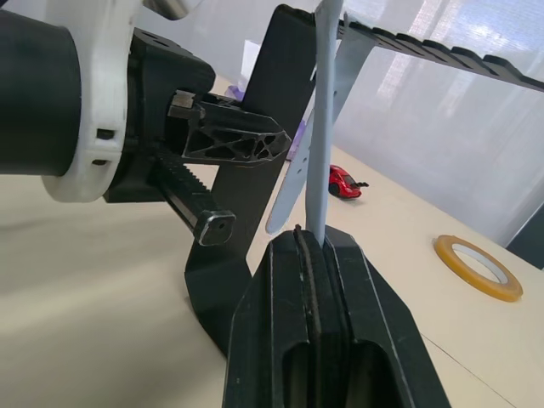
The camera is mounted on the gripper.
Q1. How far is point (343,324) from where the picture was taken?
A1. Close to 0.060 meters.

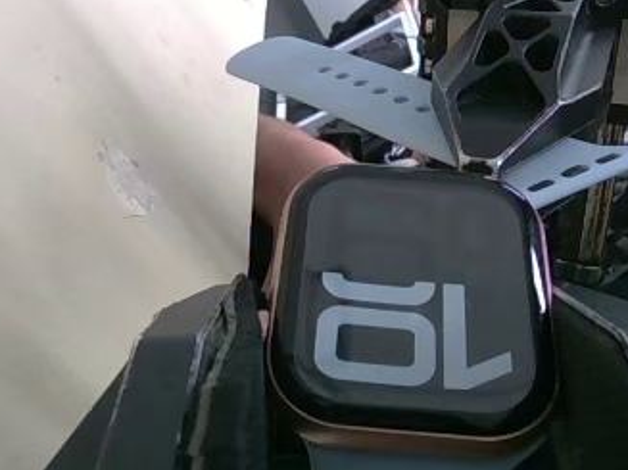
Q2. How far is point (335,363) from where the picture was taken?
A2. Close to 0.085 meters.

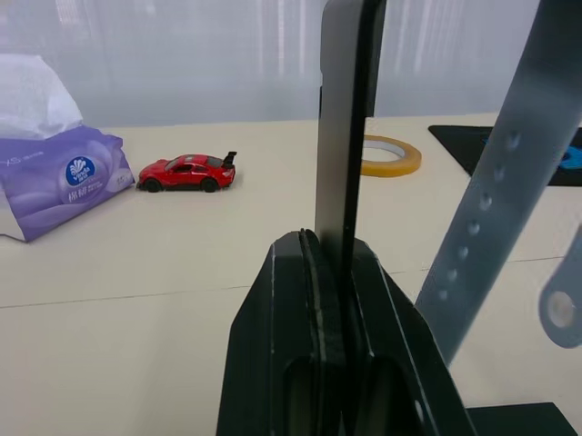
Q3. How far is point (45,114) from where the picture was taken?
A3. Close to 0.336 meters.

